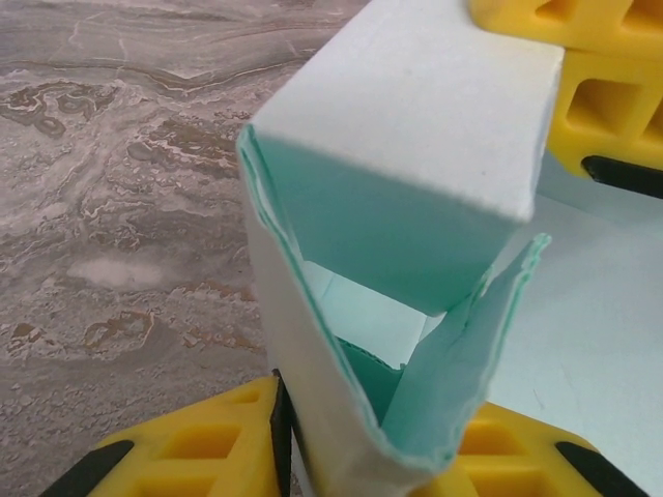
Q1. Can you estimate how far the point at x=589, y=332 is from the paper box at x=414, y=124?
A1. Approx. 15cm

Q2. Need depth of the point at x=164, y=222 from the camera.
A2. Approx. 17cm

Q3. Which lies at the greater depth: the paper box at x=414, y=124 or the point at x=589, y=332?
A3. The point at x=589, y=332

